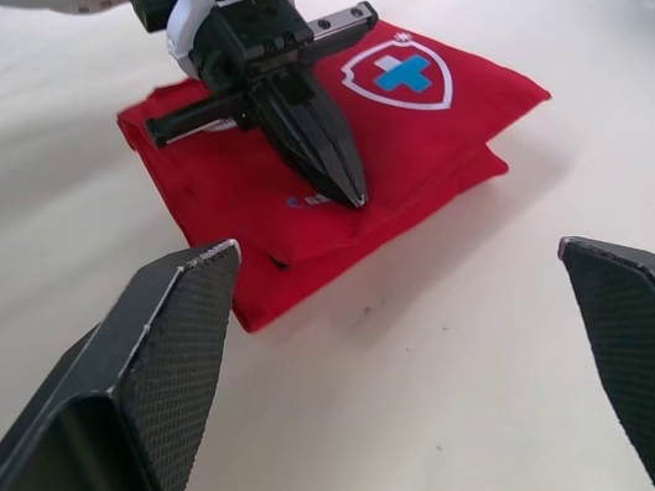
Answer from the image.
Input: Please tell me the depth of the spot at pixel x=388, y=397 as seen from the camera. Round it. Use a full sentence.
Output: The spot at pixel x=388, y=397 sits 0.21 metres from the camera.
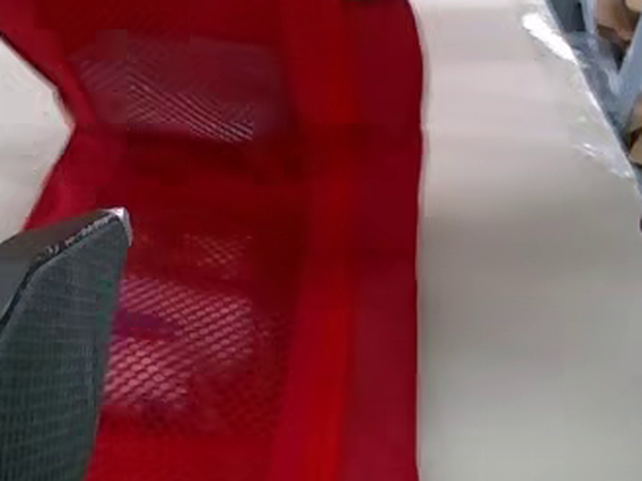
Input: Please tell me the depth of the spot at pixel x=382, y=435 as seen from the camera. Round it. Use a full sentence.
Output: The spot at pixel x=382, y=435 sits 0.28 metres from the camera.
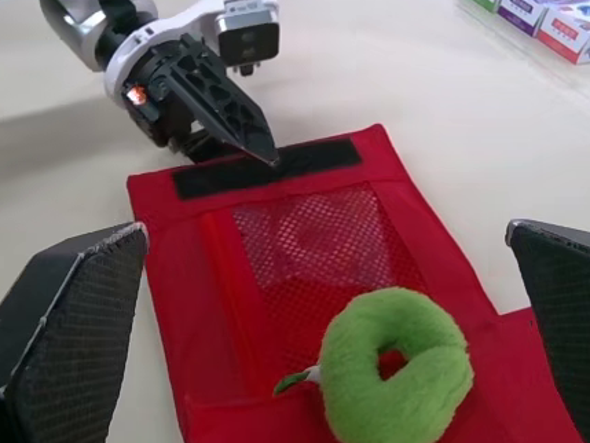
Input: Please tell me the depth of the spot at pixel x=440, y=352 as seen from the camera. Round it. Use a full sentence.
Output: The spot at pixel x=440, y=352 sits 0.24 metres from the camera.
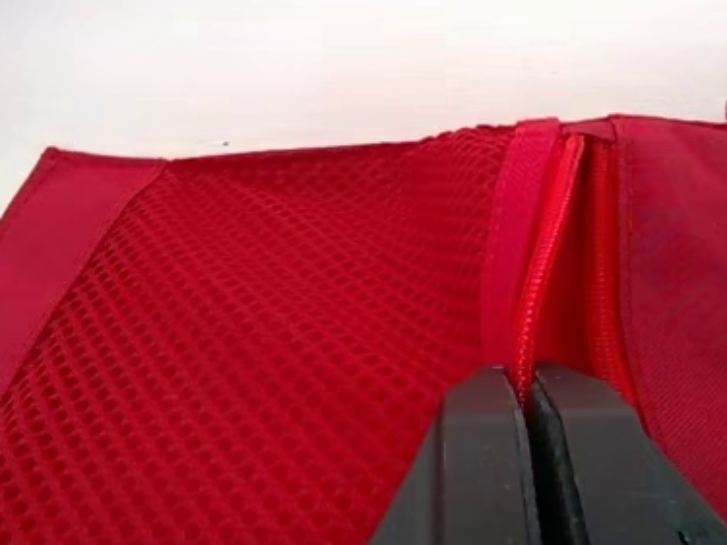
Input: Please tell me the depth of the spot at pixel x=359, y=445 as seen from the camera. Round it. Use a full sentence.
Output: The spot at pixel x=359, y=445 sits 0.12 metres from the camera.
